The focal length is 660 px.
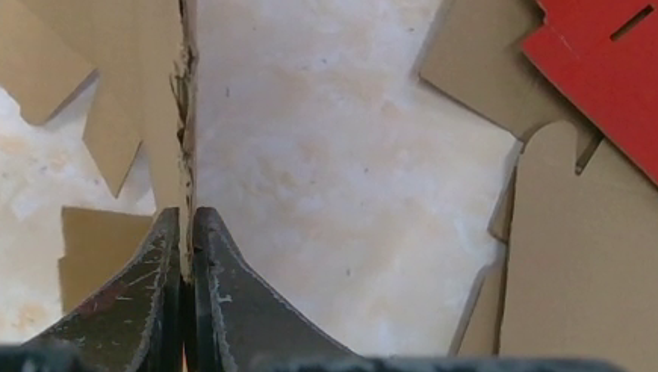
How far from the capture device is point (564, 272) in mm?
334

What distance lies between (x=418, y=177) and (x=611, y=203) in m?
0.093

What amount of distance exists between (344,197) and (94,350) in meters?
0.268

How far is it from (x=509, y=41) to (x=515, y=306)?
0.142m

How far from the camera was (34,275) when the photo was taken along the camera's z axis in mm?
298

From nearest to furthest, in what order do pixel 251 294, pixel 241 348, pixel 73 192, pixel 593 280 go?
pixel 241 348 < pixel 251 294 < pixel 73 192 < pixel 593 280

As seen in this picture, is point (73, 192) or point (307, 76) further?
point (307, 76)

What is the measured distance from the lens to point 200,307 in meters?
0.094

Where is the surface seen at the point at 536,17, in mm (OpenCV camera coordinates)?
(112, -93, 378)

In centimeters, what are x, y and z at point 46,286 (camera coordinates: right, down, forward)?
(-13.4, 4.9, 29.7)

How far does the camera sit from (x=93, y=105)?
322 mm

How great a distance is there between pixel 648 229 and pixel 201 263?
29.5 centimetres

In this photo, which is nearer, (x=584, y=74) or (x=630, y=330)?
(x=630, y=330)

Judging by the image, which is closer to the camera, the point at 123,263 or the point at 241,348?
the point at 241,348

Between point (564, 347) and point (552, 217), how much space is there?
2.39 inches

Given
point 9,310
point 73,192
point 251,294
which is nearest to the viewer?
point 251,294

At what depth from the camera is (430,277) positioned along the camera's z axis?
1.094 ft

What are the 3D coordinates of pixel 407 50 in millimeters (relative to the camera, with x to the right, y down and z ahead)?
(42, -76, 374)

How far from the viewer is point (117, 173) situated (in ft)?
1.029

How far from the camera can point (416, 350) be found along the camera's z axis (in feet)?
1.052

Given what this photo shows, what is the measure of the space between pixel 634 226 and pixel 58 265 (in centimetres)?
28.0

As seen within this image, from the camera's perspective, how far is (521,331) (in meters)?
0.320

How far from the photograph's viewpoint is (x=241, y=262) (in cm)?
11.1
